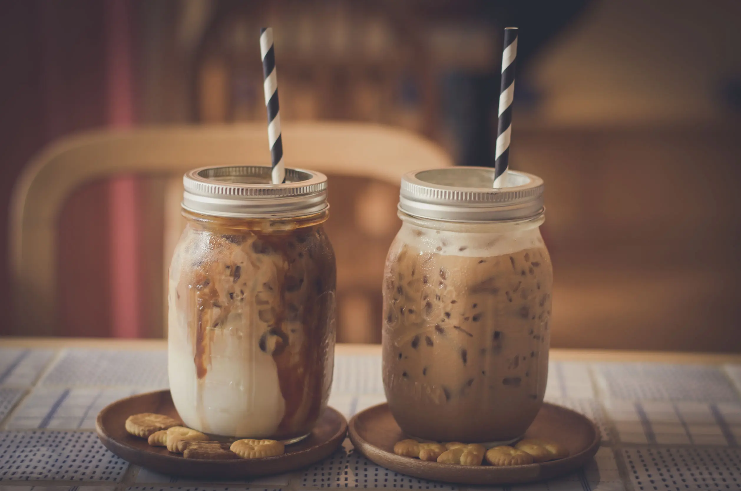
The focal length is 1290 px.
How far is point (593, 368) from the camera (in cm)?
80.7
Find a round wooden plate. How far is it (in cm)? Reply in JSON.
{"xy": [545, 425], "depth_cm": 68.8}
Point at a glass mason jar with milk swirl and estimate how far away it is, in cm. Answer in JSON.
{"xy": [253, 304], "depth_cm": 61.6}
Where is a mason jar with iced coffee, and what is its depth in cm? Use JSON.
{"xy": [467, 307], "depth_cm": 62.0}
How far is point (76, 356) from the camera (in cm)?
81.2
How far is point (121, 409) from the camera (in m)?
0.688
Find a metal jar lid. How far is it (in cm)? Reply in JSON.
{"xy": [253, 192], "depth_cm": 60.9}
